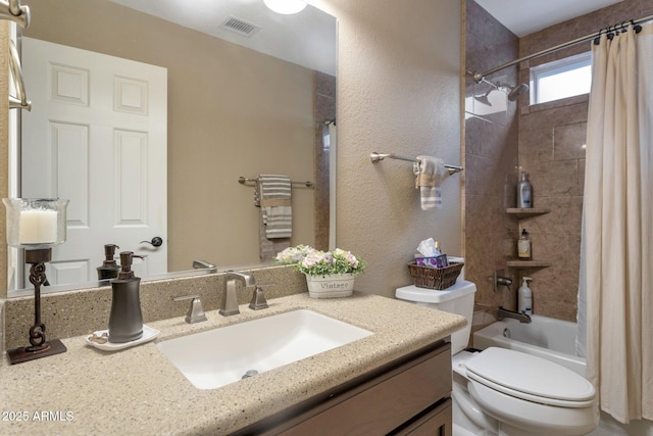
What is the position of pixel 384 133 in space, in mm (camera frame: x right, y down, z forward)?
(275, -404, 1594)

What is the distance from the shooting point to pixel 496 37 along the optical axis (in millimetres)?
2350

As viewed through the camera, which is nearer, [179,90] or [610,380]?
[179,90]

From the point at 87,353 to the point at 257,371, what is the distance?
0.40 metres

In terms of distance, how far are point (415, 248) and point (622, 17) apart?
6.65ft

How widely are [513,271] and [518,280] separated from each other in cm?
11

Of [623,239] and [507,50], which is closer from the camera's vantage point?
[623,239]

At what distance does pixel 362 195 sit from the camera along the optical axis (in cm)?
150

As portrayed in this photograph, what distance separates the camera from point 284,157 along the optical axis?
129 centimetres

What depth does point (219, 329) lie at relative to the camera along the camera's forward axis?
0.93 m

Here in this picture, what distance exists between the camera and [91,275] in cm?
88

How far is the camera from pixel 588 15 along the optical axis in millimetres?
2242

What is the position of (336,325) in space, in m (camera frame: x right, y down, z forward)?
(0.03, 0.32, 0.98)

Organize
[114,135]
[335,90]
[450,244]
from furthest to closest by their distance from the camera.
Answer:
[450,244] > [335,90] > [114,135]

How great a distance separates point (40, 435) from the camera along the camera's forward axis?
453 mm

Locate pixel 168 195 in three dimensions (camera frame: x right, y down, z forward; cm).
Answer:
(-48, -7, 102)

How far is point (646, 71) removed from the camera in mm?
1623

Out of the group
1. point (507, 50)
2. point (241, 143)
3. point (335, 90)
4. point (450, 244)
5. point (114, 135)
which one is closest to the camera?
point (114, 135)

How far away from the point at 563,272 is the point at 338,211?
196 centimetres

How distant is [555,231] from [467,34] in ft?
4.95

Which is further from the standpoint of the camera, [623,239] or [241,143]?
[623,239]

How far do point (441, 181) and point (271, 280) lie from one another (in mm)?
1139

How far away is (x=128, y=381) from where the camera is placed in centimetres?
60
